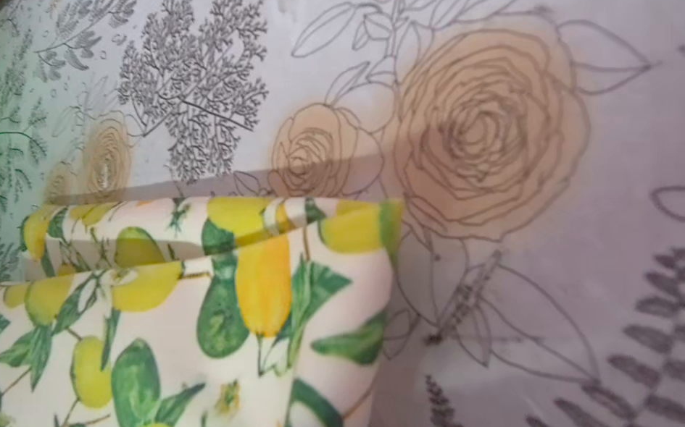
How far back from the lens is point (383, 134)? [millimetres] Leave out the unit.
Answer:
109
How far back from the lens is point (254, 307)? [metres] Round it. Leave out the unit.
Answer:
0.11
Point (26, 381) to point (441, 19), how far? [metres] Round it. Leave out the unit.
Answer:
0.17
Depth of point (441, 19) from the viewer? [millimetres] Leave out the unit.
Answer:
103
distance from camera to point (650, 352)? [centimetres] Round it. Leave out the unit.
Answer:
8
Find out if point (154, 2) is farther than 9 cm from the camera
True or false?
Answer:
True
